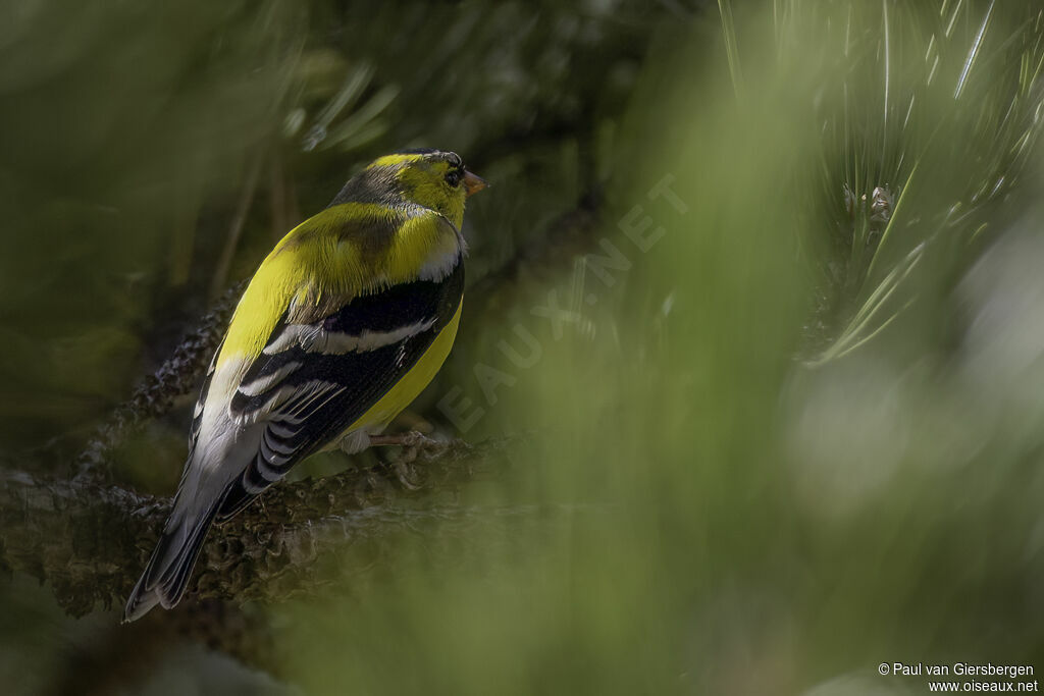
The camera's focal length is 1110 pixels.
Input: For a two-finger grasp, how wide is the american goldfinch, in centimetres?
Output: 4.1
Input: How long does the american goldfinch measure from end to end, in centimetres?
Output: 11.8
